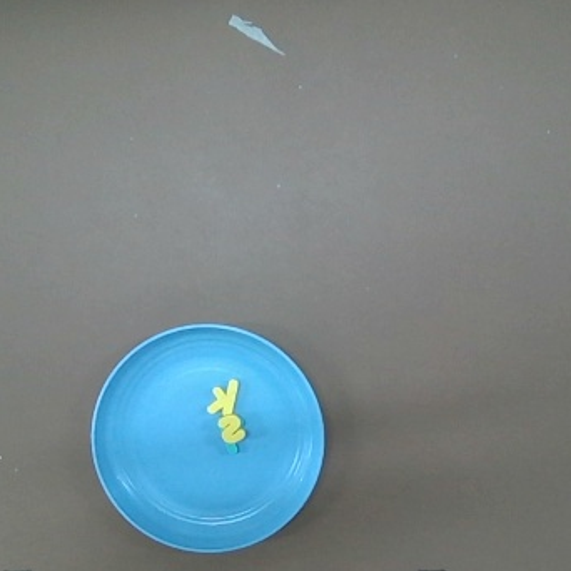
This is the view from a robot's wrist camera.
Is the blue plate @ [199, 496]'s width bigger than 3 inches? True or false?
True

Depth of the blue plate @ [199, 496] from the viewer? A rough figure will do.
57 centimeters

